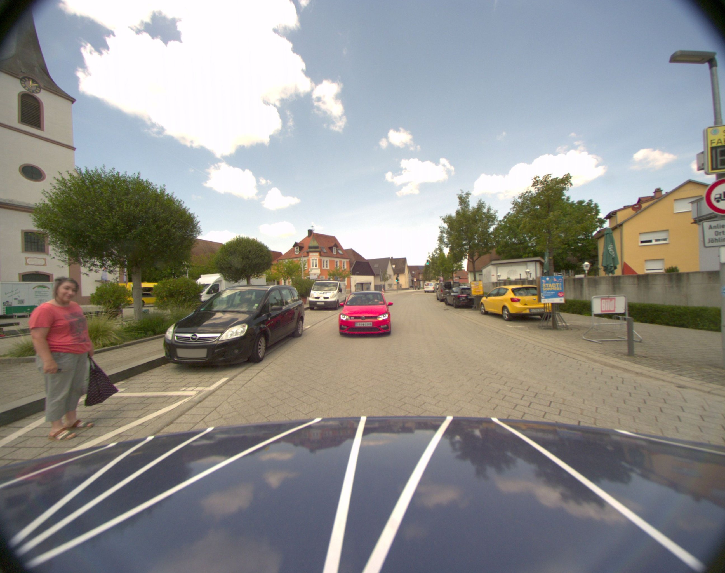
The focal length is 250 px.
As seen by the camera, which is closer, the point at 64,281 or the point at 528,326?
the point at 528,326

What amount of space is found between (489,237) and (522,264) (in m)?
10.2

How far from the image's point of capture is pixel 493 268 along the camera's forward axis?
76.7ft

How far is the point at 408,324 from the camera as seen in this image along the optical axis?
442 inches

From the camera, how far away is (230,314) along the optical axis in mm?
6577

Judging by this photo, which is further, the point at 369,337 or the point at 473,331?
the point at 473,331

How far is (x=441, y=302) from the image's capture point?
23.6m

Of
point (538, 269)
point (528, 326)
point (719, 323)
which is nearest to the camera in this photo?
point (719, 323)

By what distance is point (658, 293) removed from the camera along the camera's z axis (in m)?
8.73

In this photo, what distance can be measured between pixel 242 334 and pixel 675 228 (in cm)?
3759

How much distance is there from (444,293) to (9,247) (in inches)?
1809

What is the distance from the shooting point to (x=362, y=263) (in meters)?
59.8

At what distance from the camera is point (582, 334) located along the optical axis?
7.83m

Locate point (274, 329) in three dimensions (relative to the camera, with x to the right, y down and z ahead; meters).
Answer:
(-2.09, 0.93, 5.96)

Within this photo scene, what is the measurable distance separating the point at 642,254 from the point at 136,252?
38.8m

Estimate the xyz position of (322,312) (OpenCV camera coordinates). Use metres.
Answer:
(-2.64, 1.46, 16.14)

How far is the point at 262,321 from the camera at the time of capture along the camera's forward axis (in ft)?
18.0

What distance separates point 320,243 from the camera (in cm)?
5261

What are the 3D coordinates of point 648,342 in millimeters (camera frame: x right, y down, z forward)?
(7280, 1360, 6509)

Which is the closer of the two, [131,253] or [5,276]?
[131,253]

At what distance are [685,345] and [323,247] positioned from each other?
49.6m

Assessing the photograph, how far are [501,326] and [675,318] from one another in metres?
4.61

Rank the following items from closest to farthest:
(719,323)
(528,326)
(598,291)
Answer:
(719,323), (528,326), (598,291)
